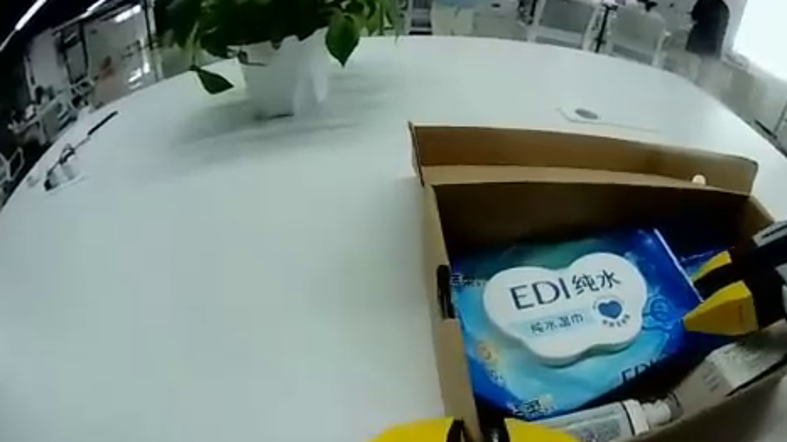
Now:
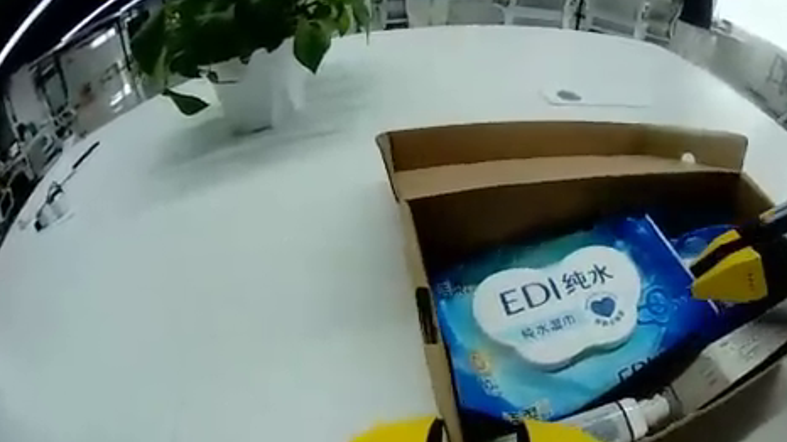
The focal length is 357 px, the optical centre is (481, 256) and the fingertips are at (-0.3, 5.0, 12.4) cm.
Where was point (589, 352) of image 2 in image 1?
[594, 351]
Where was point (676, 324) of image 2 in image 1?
[678, 332]
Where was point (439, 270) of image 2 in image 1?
[457, 258]
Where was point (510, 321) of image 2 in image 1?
[520, 315]
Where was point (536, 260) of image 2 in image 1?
[547, 260]
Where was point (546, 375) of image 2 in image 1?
[551, 370]
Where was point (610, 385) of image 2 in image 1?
[613, 384]
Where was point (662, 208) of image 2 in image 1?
[671, 224]
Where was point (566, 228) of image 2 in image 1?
[578, 234]
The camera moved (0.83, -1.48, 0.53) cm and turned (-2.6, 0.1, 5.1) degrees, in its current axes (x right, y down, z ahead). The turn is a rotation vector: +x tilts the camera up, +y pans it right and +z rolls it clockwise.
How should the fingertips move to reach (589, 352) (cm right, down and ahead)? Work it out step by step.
Match in image 1: (594, 351)
Lens distortion: small
Corrected for the turn = (594, 351) rotated by (2.6, -0.1, -5.1) degrees = (599, 324)
Parallax in y = 324 - 352 = -28 px
Pixels from centre = 324 - 256 = 68 px
Depth = (focal length * move down - pixels from centre * move ahead) / parallax = (357 * (-1.48) - 68 * 0.53) / (-28) = (-528.36 - 36.04) / (-28) = -564.4 / (-28) = 20.2 cm
Right of the camera ~ 6.5 cm
Down from the camera ~ 5.8 cm
From the fingertips = (right, down, depth) - fingertips = (6.5, 5.8, 20.2) - (-0.3, 5.0, 12.4) = (6.8, 0.8, 7.8) cm
Between the fingers? no
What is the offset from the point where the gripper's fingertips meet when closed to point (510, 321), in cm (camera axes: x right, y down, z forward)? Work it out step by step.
Match in image 1: (520, 315)
Lens distortion: small
Corrected for the turn = (520, 315) rotated by (2.6, -0.1, -5.1) degrees = (523, 295)
Parallax in y = 295 - 321 = -26 px
Pixels from centre = 295 - 256 = 39 px
Depth = (focal length * move down - pixels from centre * move ahead) / parallax = (357 * (-1.48) - 39 * 0.53) / (-26) = (-528.36 - 20.67) / (-26) = -549.03 / (-26) = 21.1 cm
Right of the camera = (x - centre x) * depth / focal length = (510 - 481) * 21.1 / 357 = 1.7 cm
Down from the camera = (y - centre y) * depth / focal length = (321 - 256) * 21.1 / 357 = 3.8 cm
From the fingertips = (right, down, depth) - fingertips = (1.7, 3.8, 21.1) - (-0.3, 5.0, 12.4) = (2.0, -1.2, 8.7) cm
Between the fingers? no
